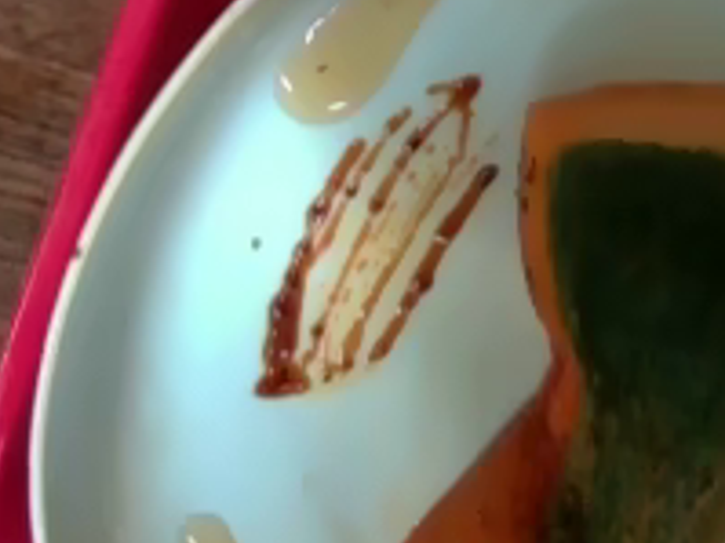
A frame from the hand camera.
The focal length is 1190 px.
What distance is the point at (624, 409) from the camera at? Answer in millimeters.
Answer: ~139 millimeters.
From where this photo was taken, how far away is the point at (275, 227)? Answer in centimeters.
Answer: ~15.8 centimeters.
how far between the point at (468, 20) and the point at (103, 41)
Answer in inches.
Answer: ~1.8 inches.
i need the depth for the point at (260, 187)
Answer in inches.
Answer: ~6.1 inches.
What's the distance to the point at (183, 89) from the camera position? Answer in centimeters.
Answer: ~13.4 centimeters.
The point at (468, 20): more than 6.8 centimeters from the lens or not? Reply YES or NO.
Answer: YES.
